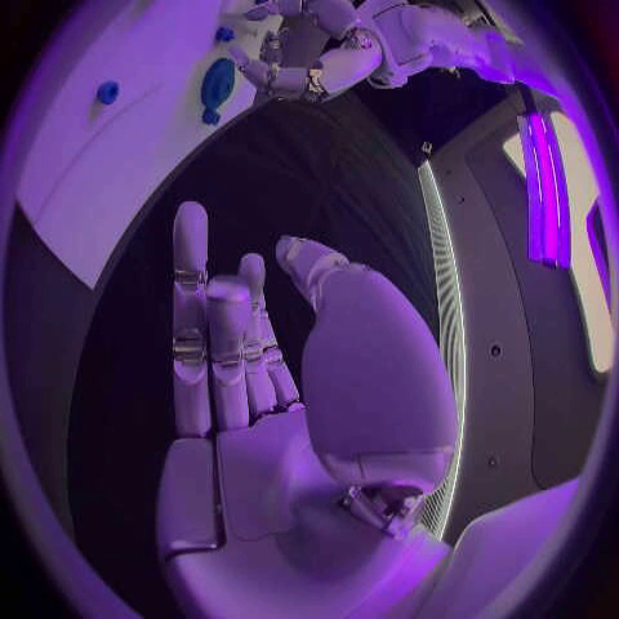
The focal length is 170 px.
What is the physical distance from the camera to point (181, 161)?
0.177 m

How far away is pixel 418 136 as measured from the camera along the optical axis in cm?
184.2

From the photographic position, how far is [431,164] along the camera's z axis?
2.026 meters

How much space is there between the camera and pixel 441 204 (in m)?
1.833

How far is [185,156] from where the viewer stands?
0.586ft

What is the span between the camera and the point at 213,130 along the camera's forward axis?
0.678 feet
